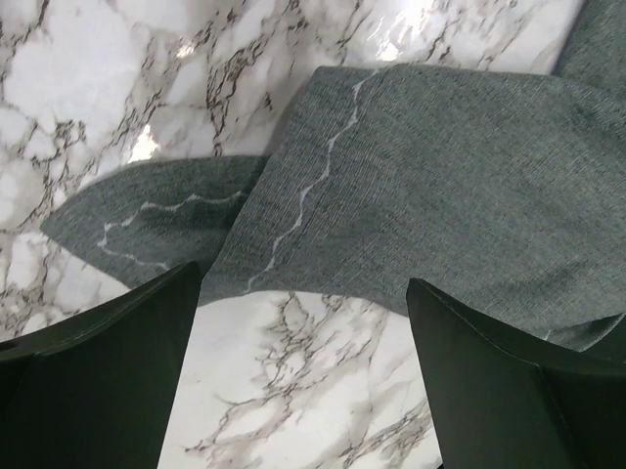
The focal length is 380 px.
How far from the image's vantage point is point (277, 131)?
0.178m

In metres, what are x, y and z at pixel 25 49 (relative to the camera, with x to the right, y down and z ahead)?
(-0.111, -0.073, 0.145)

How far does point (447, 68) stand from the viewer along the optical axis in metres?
0.163

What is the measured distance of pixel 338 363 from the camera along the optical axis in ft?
0.840

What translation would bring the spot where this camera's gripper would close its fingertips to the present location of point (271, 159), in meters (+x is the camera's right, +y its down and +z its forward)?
(-0.011, -0.051, 0.004)

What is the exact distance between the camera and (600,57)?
189 millimetres

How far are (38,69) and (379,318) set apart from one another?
0.697 ft

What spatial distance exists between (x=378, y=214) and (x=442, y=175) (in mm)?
41

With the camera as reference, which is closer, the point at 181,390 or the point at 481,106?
the point at 481,106

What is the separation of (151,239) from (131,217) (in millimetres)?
13

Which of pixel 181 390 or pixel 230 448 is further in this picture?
pixel 230 448

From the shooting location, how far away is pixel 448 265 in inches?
7.43

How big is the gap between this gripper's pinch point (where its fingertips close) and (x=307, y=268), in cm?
2.8

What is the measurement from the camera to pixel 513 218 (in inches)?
8.33

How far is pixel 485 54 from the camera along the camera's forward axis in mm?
180

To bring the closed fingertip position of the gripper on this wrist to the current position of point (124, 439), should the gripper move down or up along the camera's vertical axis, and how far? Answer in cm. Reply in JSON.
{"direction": "down", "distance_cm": 3.4}

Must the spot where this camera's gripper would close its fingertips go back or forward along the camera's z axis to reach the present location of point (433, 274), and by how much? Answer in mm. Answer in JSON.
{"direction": "forward", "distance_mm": 37}

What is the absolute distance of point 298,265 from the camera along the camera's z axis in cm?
17.2

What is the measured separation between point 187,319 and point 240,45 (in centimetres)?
11.6

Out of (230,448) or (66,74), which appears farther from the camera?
(230,448)

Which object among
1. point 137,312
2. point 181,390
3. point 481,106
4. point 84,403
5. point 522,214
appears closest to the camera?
point 84,403

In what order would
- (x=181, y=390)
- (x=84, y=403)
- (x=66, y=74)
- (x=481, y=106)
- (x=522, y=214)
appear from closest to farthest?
(x=84, y=403) → (x=66, y=74) → (x=481, y=106) → (x=522, y=214) → (x=181, y=390)

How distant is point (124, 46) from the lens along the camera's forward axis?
0.495 feet

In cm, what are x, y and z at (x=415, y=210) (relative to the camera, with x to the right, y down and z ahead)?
(4.4, -1.3, 17.0)

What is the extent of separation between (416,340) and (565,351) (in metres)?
0.062

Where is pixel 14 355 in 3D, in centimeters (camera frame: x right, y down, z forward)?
(-5.7, 2.2, 7.2)

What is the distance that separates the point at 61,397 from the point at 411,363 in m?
0.237
